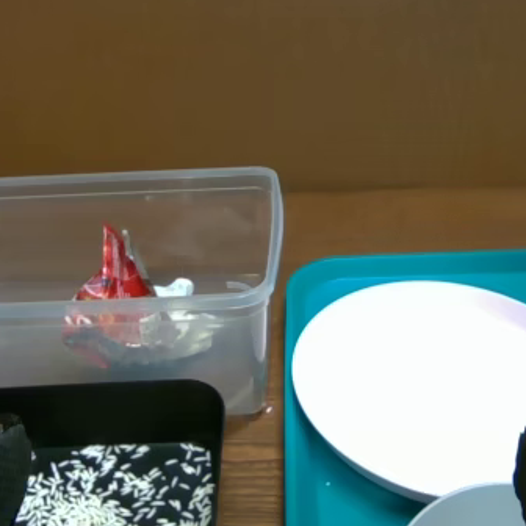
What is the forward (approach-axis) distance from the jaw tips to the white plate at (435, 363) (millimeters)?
204 millimeters
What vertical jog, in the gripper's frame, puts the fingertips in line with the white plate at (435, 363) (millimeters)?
Down 137 millimeters
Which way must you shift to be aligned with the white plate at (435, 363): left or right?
Right
